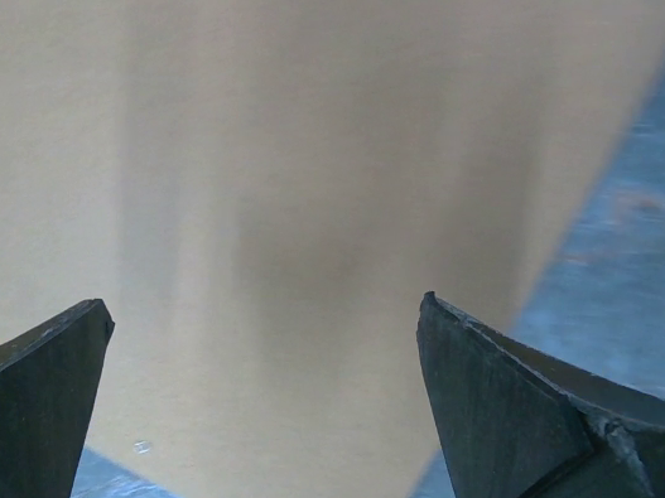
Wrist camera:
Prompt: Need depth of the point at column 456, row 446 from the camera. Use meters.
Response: 0.124 meters.

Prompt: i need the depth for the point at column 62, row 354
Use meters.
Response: 0.109 meters.

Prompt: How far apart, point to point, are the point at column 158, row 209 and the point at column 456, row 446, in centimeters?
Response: 14.3 centimeters.

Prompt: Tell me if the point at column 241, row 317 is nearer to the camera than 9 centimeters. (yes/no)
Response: No.

